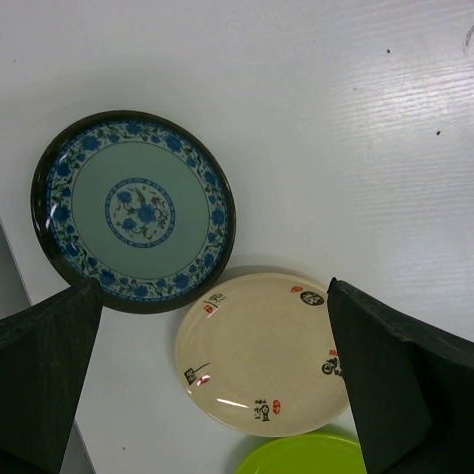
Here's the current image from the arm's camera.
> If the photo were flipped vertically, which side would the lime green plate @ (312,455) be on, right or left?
right
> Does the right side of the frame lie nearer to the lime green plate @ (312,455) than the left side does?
yes
